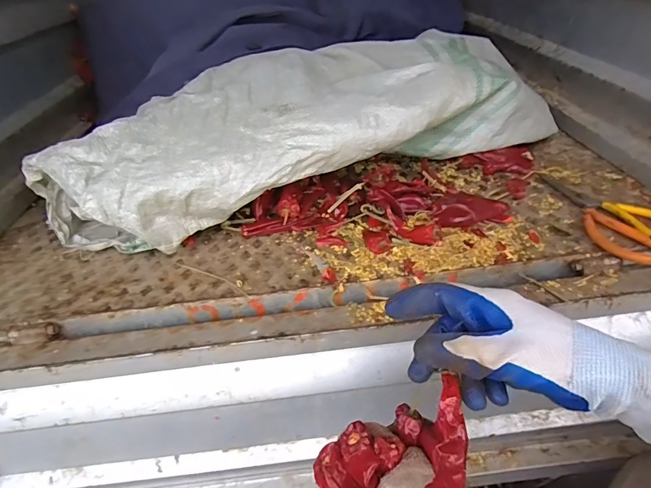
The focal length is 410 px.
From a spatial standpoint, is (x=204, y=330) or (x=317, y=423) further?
(x=317, y=423)

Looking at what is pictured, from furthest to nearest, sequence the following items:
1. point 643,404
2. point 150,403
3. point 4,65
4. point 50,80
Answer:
point 50,80, point 4,65, point 150,403, point 643,404

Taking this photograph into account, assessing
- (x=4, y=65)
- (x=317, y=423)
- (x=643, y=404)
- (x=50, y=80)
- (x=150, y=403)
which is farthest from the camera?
(x=50, y=80)

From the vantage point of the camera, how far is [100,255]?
50.3 centimetres

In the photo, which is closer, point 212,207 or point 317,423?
point 212,207

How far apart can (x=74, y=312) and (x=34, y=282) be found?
0.304 feet

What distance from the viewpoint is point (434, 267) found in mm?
428

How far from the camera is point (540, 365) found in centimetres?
23.8

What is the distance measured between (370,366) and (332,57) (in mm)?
450

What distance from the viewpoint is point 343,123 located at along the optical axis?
453mm

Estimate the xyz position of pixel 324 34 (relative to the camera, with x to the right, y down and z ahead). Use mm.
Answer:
(-2, -375, 730)

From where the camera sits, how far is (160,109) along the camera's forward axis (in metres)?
0.469

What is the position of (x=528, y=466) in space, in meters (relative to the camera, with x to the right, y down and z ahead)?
(0.257, 0.282, 0.516)

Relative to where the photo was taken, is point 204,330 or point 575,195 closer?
point 204,330

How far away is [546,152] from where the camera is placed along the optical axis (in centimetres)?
61.2

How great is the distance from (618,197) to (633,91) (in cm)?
14.3

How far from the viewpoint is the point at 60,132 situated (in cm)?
78.6

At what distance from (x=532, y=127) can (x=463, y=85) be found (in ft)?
0.460

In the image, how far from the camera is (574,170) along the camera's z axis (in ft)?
1.840

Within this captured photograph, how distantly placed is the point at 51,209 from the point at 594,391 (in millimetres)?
602

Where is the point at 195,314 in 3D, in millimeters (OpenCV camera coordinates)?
(-138, 75, 432)

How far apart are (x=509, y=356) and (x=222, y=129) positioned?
0.358 m

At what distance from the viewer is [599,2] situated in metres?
0.556
